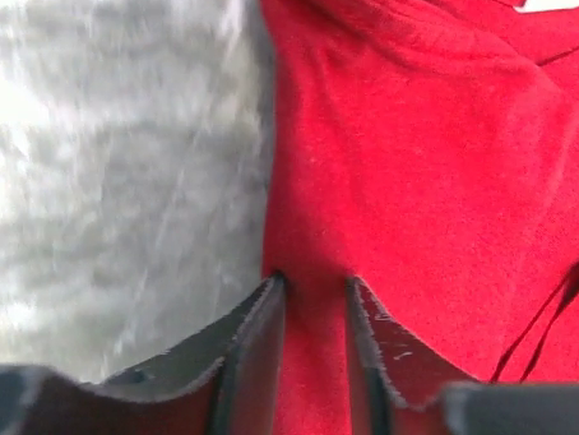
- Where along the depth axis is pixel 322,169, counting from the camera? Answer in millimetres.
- roughly 137 millimetres
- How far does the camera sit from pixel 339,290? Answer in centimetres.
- roughly 15 centimetres
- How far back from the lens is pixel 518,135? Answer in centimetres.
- roughly 16 centimetres
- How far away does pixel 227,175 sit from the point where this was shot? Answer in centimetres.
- roughly 14 centimetres
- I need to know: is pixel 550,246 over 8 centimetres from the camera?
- yes
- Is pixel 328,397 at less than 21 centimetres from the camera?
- yes
